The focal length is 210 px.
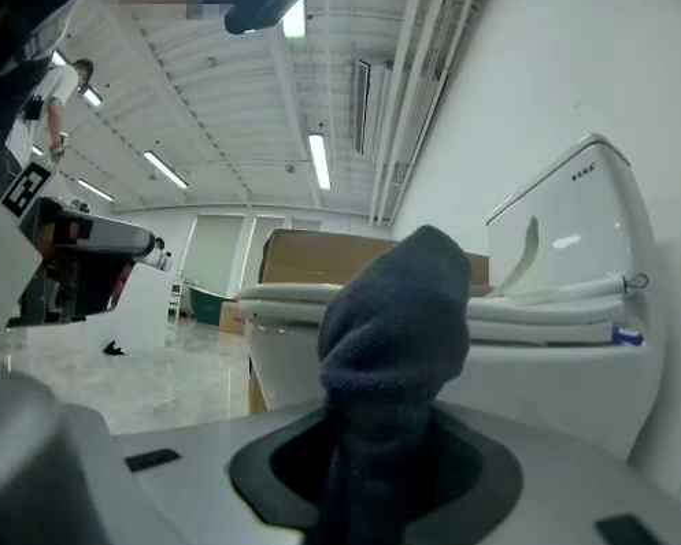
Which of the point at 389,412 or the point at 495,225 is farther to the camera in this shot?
the point at 495,225

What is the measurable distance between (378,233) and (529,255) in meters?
4.118

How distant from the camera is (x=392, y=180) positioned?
9.610 ft

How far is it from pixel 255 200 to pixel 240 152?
1.334 meters

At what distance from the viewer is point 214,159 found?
328.6 centimetres

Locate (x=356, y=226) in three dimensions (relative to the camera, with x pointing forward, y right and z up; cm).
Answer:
(429.6, 32.7, 95.5)

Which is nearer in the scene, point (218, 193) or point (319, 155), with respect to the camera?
point (319, 155)

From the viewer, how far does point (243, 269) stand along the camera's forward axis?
4.335m

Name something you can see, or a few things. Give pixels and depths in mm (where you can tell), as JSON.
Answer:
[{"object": "cloth", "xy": [393, 351], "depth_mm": 66}, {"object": "bowl", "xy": [552, 362]}]

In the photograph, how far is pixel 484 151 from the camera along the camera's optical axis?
2.710ft

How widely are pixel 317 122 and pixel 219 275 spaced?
3534 mm

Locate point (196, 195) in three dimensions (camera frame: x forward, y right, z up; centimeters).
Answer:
(454.5, -344.0, 187.6)

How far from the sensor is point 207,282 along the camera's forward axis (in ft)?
14.269

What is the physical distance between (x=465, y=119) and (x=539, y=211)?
4.139 ft

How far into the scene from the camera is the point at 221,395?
0.795 meters

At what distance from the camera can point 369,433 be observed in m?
0.063

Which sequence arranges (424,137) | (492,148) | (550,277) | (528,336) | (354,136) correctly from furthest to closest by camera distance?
(354,136), (424,137), (492,148), (550,277), (528,336)

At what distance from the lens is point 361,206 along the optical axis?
421.0cm
